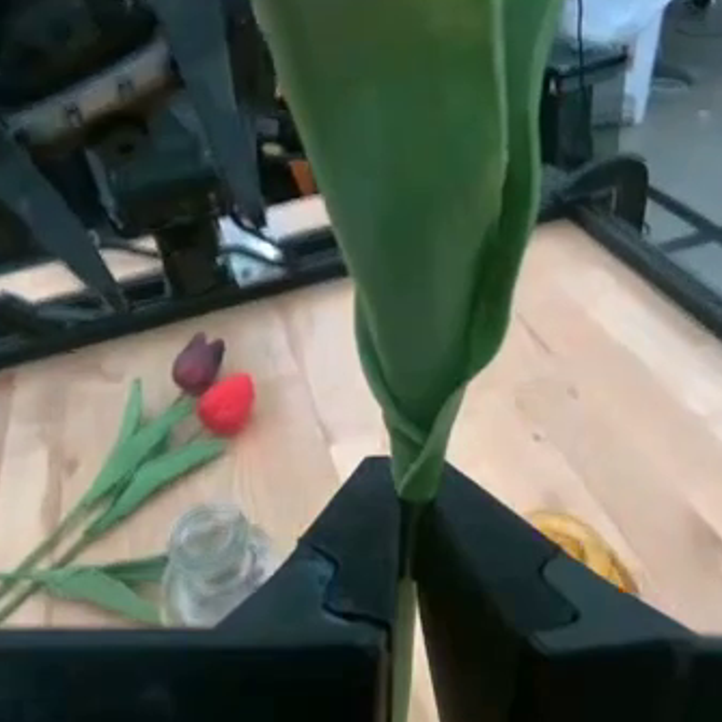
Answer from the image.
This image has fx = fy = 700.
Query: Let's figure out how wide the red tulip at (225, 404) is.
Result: About 3.8 centimetres.
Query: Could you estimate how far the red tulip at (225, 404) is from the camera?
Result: About 49.2 centimetres from the camera.
